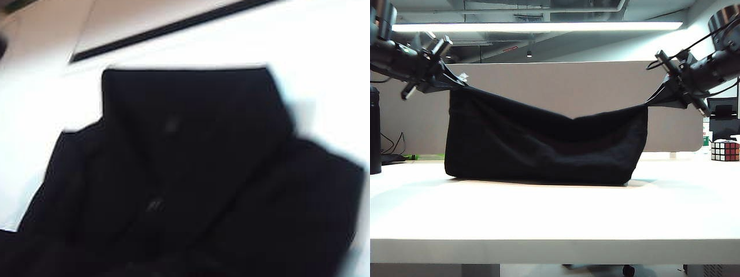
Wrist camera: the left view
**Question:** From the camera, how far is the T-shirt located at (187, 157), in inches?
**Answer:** 15 inches

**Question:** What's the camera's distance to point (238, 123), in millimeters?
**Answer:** 350 millimeters

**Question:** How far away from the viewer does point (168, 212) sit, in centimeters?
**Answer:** 37 centimeters

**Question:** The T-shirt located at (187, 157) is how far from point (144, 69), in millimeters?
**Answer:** 124 millimeters

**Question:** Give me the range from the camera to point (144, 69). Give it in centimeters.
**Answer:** 48 centimeters

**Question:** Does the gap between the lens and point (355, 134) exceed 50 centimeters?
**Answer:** no

